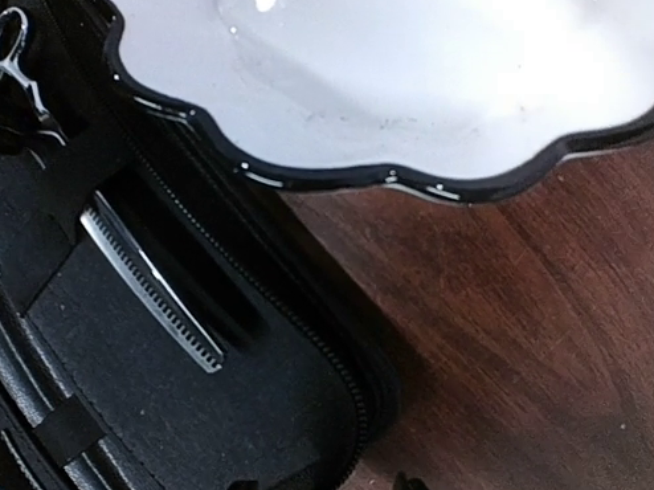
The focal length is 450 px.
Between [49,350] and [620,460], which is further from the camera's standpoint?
[49,350]

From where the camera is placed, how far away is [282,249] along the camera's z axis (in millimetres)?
115

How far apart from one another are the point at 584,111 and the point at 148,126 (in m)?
0.106

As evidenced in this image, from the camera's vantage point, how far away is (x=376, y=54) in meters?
0.104

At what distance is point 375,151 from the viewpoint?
0.283 ft

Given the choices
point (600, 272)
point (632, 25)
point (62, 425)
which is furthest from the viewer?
point (62, 425)

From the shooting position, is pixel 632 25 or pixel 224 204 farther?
pixel 224 204

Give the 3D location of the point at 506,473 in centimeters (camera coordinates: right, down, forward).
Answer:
(5.3, 6.6, 11.2)

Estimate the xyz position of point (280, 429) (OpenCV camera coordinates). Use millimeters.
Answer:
(-13, 50, 114)

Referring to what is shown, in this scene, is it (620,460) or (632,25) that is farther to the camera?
(620,460)

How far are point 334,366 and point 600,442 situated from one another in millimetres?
84

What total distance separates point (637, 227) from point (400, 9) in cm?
8.5

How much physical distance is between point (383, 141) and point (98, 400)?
0.380ft

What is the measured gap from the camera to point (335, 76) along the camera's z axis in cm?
10.6

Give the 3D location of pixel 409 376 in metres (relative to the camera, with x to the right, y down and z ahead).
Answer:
(0.022, 0.035, 0.115)

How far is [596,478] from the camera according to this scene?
107mm

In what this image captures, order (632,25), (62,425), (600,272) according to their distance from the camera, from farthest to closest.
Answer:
1. (62,425)
2. (600,272)
3. (632,25)

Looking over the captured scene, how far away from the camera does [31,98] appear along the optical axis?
0.121m

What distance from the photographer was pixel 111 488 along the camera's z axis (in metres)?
0.126

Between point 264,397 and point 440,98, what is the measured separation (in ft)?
0.291

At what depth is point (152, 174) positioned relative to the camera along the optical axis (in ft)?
0.377

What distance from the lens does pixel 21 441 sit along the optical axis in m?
0.126

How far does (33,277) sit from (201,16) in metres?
0.097
